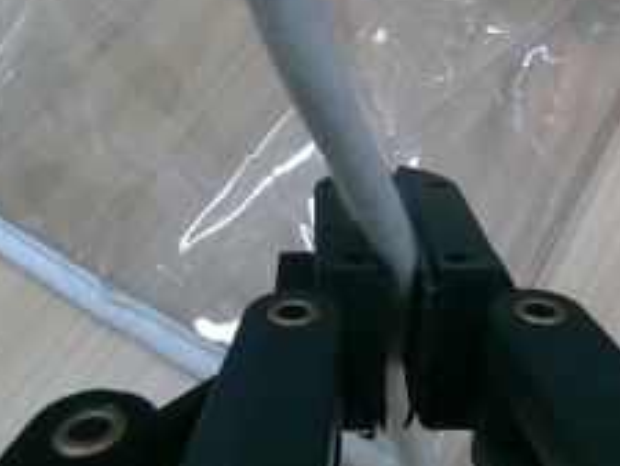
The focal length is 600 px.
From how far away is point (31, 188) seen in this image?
0.685 ft

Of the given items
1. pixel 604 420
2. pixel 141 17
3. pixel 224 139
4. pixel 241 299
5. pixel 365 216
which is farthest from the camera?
pixel 141 17

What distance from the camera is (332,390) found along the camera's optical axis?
64mm

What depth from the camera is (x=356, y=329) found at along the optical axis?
0.085 meters

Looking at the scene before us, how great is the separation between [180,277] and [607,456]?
146mm

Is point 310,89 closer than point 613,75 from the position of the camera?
Yes

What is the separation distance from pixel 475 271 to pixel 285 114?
13.8cm

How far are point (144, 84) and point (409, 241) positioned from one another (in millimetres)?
166

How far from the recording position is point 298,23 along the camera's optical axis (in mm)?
67

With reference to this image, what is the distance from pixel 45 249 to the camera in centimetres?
19.5

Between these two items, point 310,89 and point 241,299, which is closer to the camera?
point 310,89

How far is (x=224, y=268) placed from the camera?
18.1 cm

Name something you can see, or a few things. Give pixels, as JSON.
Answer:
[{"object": "clear bag", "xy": [103, 119]}]

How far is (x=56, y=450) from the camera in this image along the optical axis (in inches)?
2.31

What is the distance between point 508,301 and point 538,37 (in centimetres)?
16.0

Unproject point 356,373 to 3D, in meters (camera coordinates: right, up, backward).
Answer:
(0.007, -0.020, -0.086)

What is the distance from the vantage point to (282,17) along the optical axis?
6.7 centimetres

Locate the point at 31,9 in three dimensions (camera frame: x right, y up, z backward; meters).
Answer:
(-0.115, 0.093, -0.255)
